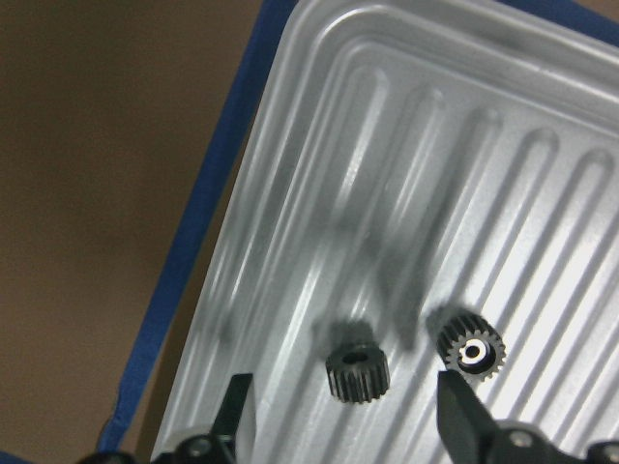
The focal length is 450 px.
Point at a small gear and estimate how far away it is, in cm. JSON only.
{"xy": [469, 345], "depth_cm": 15.7}
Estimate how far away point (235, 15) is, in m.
0.145
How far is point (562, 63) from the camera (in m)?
0.140
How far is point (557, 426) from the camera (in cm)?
17.2
